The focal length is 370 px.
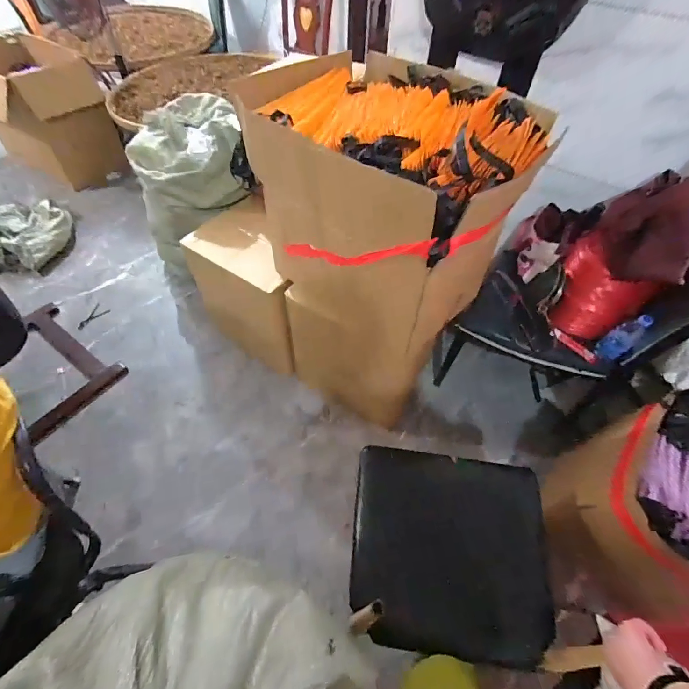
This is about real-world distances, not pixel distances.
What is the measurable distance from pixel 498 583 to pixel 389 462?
0.375 metres

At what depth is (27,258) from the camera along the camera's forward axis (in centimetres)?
205.6

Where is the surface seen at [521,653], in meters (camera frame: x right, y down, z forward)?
(0.387, 0.676, 0.813)

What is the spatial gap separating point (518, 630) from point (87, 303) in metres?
2.342

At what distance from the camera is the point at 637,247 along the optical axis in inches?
42.48

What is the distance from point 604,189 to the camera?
1.355 m

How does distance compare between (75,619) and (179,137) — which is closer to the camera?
(75,619)

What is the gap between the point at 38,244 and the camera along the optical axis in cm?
210.2

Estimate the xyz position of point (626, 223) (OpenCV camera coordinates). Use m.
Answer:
(0.851, -0.367, 1.123)

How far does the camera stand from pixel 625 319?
3.918 feet

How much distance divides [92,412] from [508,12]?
2.202m

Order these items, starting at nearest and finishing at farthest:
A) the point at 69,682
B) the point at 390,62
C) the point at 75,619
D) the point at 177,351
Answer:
the point at 69,682, the point at 75,619, the point at 390,62, the point at 177,351

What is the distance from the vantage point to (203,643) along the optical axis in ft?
1.837

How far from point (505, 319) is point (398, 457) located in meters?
0.725

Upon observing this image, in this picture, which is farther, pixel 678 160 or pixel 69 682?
pixel 678 160

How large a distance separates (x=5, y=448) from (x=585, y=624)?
1218mm

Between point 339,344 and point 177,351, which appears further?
point 177,351

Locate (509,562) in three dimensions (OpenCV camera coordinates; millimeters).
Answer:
(403, 532, 906)

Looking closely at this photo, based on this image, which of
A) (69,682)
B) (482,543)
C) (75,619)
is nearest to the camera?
(69,682)

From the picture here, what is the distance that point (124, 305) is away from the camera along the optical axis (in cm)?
208.6

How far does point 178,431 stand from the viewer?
151.2cm

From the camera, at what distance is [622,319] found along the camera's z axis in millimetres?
1209

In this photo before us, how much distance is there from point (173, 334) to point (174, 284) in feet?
0.923
